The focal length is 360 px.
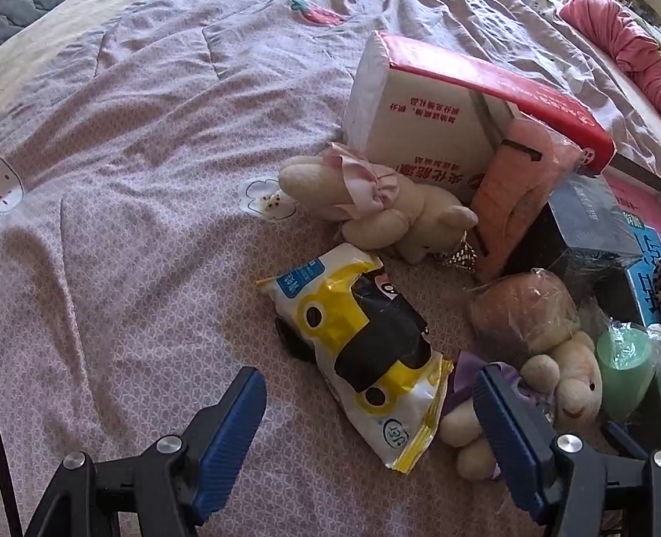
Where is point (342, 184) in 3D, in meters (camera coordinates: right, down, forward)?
(0.005, -0.037, 0.154)

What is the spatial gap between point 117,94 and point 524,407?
30.0 centimetres

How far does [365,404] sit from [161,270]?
110mm

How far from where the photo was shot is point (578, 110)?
193mm

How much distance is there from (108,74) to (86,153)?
0.08 metres

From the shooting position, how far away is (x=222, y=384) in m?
0.14

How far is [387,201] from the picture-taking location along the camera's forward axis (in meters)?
0.16

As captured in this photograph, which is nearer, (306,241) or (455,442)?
(455,442)

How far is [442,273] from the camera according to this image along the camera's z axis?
19.4 cm

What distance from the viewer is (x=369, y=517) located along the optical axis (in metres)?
0.13

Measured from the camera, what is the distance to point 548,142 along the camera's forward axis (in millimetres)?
146

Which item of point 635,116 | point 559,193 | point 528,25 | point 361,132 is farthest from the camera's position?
point 528,25

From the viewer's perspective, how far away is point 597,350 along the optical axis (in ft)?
0.52

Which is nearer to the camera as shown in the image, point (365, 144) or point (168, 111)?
point (365, 144)

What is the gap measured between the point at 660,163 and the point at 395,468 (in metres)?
0.61

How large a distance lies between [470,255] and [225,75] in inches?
8.90

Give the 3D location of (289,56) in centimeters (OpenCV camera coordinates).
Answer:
(-4.1, -18.6, 27.4)

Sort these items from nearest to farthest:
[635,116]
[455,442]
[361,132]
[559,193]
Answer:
[455,442], [559,193], [361,132], [635,116]

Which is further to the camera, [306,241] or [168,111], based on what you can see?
[168,111]

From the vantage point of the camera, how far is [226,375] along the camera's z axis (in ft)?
0.47

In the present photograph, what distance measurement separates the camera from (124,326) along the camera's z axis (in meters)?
0.14

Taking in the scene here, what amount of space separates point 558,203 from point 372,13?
0.37 meters

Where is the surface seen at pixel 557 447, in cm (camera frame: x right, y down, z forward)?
(5.2, 4.3, 6.3)
